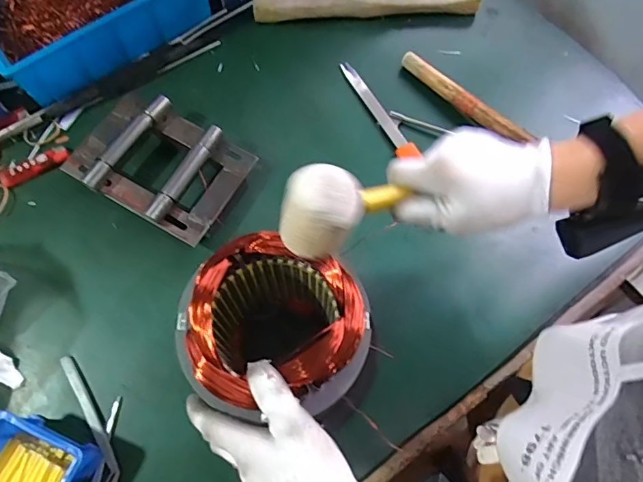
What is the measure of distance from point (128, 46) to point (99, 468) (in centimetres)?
51.7

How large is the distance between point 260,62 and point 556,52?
0.439m

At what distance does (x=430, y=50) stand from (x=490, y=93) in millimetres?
111

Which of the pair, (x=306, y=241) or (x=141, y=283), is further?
(x=141, y=283)

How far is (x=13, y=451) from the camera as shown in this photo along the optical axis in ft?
1.504

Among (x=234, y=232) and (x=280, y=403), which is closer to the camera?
(x=280, y=403)

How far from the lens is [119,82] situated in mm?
632

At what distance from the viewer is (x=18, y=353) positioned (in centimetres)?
51.6

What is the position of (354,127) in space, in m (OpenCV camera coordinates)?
(0.045, -0.153, 0.627)

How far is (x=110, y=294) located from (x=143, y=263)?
50 millimetres

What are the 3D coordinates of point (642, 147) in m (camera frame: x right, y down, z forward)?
(0.224, -0.065, 0.325)

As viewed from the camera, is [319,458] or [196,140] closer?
[319,458]

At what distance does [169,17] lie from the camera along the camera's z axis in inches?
25.26

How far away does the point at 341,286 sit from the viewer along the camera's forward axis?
0.375 meters

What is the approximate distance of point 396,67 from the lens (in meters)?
0.665

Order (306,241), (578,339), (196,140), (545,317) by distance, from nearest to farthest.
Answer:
(578,339) < (306,241) < (545,317) < (196,140)

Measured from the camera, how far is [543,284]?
0.524m

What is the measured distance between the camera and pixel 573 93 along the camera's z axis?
68.0cm

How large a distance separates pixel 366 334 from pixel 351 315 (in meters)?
0.020

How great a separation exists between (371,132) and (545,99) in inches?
10.78

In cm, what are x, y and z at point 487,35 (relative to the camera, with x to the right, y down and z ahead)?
(25.5, -31.6, 71.6)

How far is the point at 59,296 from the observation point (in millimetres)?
538

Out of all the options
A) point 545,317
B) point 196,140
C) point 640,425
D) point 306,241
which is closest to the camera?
point 640,425
